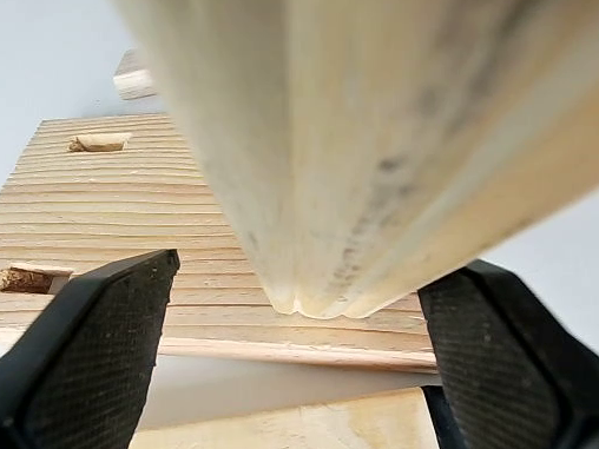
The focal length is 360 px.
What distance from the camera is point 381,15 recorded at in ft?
0.132

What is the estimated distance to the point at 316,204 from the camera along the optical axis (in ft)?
0.200

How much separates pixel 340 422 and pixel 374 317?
0.039 metres

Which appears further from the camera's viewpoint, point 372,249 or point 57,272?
point 57,272

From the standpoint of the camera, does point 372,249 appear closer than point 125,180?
Yes

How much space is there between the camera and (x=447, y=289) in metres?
0.079

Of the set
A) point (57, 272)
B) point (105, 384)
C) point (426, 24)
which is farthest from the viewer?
point (57, 272)

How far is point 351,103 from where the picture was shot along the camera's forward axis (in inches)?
1.75

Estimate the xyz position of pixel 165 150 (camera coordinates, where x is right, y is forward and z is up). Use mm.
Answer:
(-75, 197, 42)

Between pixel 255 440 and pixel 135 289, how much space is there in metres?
0.082

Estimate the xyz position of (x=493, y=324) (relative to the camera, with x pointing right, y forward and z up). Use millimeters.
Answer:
(34, 65, -18)

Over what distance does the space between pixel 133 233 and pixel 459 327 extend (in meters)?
0.150

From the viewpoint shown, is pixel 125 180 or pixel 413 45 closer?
pixel 413 45

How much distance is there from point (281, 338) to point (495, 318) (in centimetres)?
8.9

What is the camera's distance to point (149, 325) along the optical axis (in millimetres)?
82

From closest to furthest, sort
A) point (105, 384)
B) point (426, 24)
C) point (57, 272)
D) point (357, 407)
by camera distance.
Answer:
1. point (426, 24)
2. point (105, 384)
3. point (357, 407)
4. point (57, 272)

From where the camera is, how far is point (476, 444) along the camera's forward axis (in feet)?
0.223

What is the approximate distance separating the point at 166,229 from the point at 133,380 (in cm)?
10.4

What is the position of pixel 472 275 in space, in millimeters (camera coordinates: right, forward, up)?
(34, 73, -10)

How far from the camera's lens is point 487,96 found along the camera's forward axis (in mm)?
43

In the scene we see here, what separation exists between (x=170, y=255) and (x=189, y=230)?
71mm

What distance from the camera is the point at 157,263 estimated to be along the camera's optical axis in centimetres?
8.9

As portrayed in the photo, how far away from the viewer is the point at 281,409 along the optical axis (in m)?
0.130
